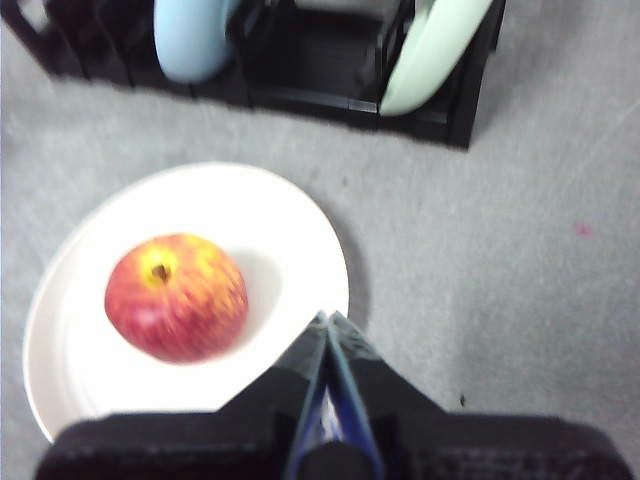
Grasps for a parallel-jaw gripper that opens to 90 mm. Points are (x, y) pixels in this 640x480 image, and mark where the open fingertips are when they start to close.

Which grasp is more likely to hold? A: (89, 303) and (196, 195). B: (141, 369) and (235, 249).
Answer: B

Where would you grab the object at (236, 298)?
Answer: [[126, 367], [240, 245]]

